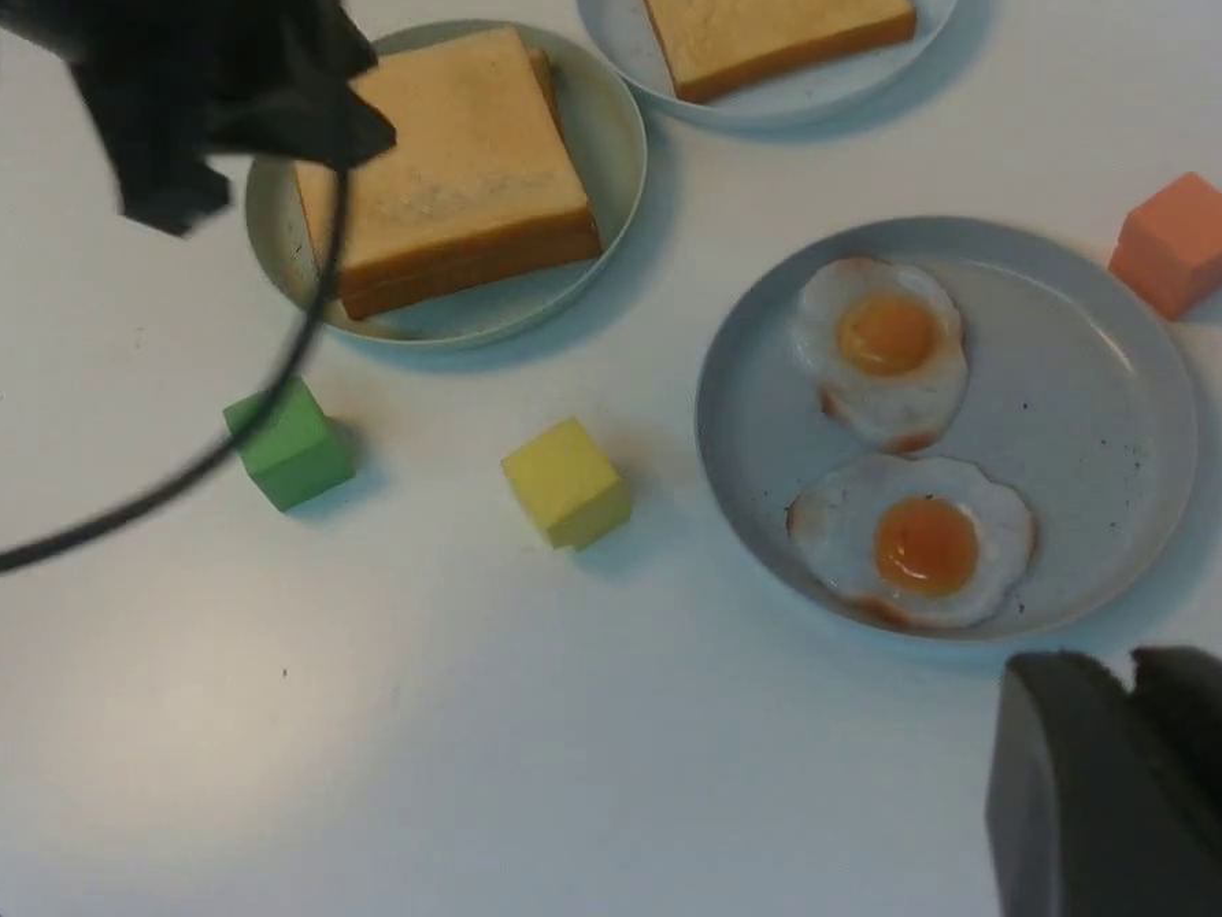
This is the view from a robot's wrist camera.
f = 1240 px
How wide must the gripper open to fit around the fried egg located at (911, 535), in mm?
90
What's the length of the vector from the grey-blue plate located at (1076, 414) to the mint-green plate located at (467, 318), in mm?
257
Order the mint-green plate located at (467, 318) and the fried egg located at (911, 535) by distance to the camera: which is closest?
fried egg
